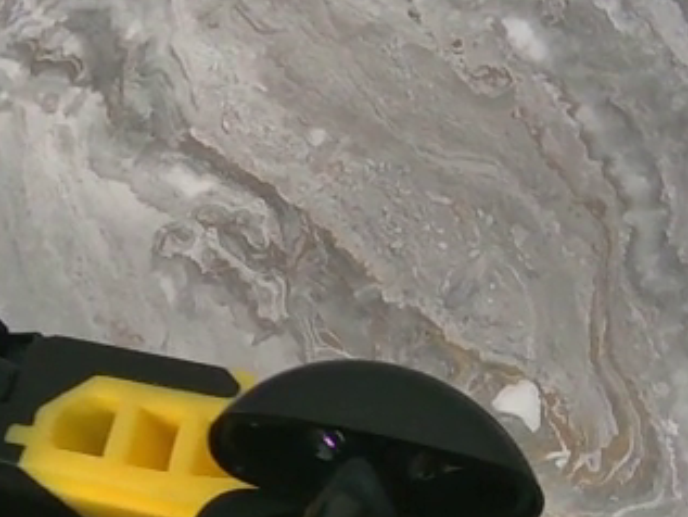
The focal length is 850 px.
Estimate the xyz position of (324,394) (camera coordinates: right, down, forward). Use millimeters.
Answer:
(-3, 19, 118)

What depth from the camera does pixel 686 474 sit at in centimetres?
33.1

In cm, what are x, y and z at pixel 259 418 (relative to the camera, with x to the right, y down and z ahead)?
(-1.2, 2.2, 11.7)

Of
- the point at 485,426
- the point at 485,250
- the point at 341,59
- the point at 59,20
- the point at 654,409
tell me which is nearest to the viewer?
the point at 485,426

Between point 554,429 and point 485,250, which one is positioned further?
point 485,250

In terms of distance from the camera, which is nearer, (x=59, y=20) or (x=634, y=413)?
(x=634, y=413)

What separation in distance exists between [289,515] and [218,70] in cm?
42.0

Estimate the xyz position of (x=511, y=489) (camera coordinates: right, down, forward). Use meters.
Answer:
(0.022, 0.031, 0.118)

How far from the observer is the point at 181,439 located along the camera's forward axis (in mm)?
138

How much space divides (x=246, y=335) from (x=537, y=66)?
193 millimetres

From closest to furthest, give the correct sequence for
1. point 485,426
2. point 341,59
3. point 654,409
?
point 485,426, point 654,409, point 341,59

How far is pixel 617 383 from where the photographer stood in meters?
0.353

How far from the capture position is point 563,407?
0.357 m

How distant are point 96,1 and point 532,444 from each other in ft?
1.382

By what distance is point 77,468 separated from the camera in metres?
0.134

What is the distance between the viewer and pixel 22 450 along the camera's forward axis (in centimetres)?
13.4

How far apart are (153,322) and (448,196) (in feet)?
0.566

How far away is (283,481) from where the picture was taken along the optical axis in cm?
12.4

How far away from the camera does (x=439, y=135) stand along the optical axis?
42.8 centimetres

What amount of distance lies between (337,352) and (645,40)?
20.0 centimetres

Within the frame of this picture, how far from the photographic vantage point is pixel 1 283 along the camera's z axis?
51.9 cm

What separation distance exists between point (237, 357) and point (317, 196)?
0.093 metres

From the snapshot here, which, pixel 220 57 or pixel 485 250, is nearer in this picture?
pixel 485 250
